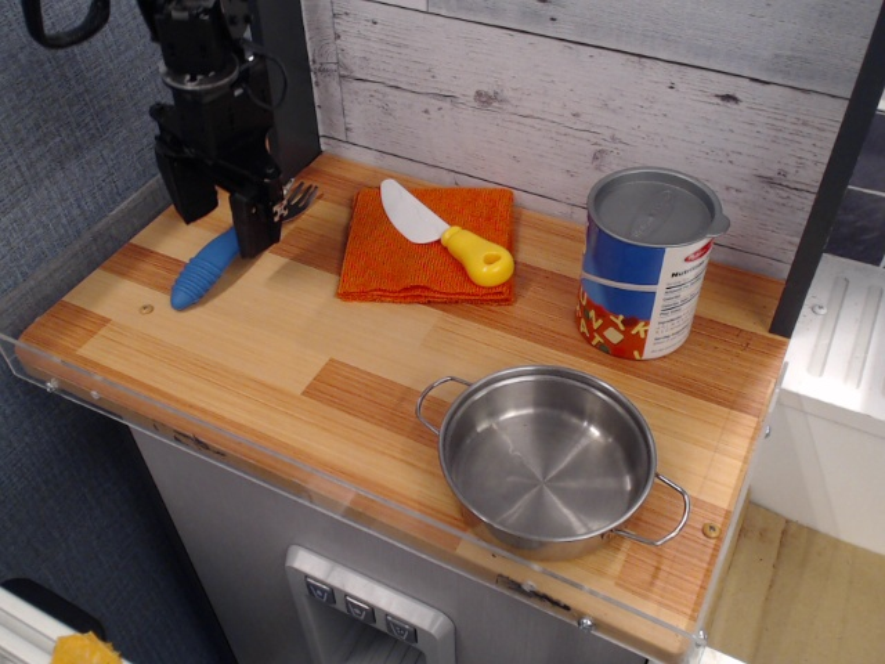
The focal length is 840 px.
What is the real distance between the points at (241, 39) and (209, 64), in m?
0.023
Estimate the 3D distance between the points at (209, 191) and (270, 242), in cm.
5.8
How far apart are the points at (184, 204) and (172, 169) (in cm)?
2.7
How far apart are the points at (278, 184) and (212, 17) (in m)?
0.096
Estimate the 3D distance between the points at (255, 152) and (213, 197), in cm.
8.1
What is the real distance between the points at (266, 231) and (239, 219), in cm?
2.7
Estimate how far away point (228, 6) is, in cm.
40.8
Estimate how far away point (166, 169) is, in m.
0.494
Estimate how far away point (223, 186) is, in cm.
48.2
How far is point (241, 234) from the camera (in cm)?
48.2
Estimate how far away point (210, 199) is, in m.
0.530
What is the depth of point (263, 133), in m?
0.475
